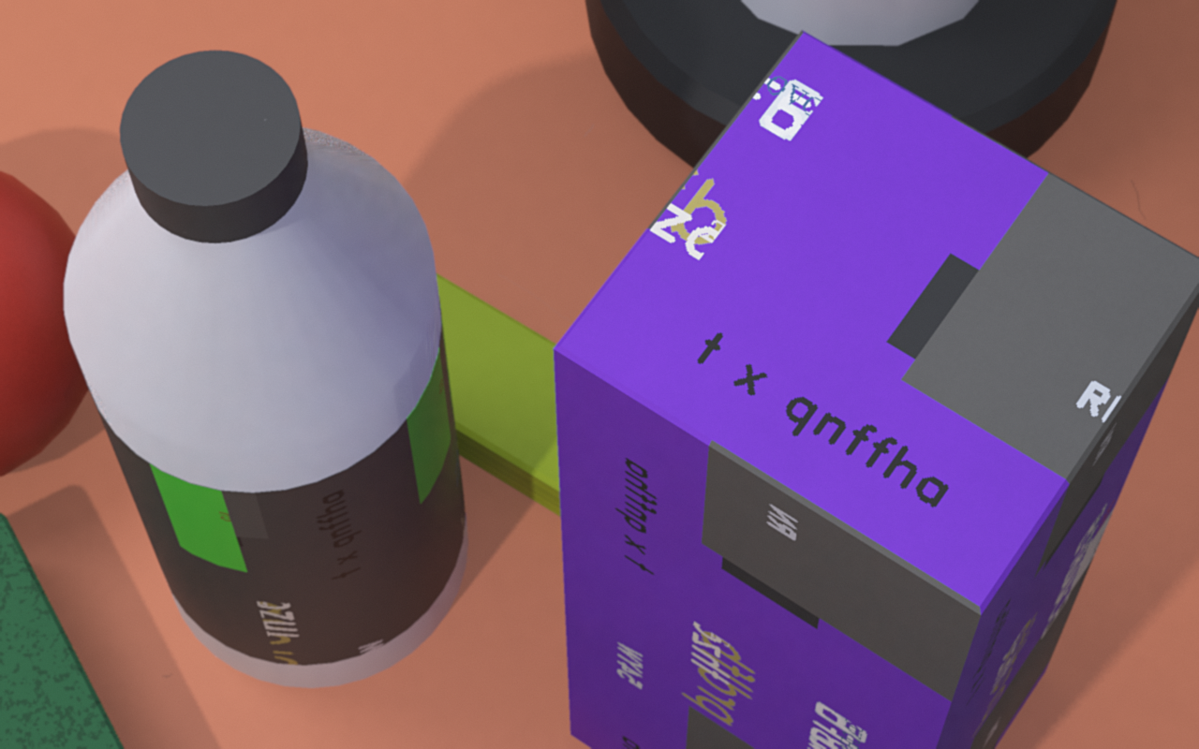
How far is the bottle located at (x=273, y=376) from the box located at (x=850, y=428)? Use mm.
114mm

dist the point at (x=183, y=521) to the point at (x=379, y=585)? Use mm.
52mm

i need the depth for the box located at (x=850, y=428)
Use mm.
425mm

Depth to the point at (x=418, y=367), please. Use mm.
509mm

If I drew a straight line from the point at (x=53, y=468) to the point at (x=418, y=367), how long would it be? Use mm.
156mm

How much further from the camera does the point at (x=684, y=32) appear to be than the bottle located at (x=273, y=376)? Use mm.
156mm

